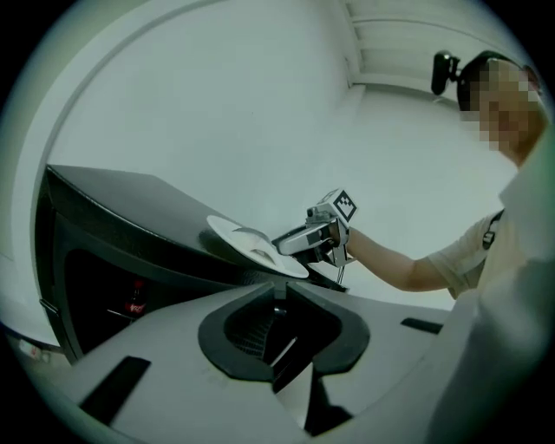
Is the distance from the camera to point (390, 289) smaller than the distance from the camera to point (378, 165)? Yes or no?
yes
Point (368, 287) vs point (308, 159), which is nearer the lens?
point (368, 287)
Of point (302, 247) and point (394, 159), which lies nearer to the camera?
point (302, 247)
Report the depth value at point (277, 143).
57.1 cm
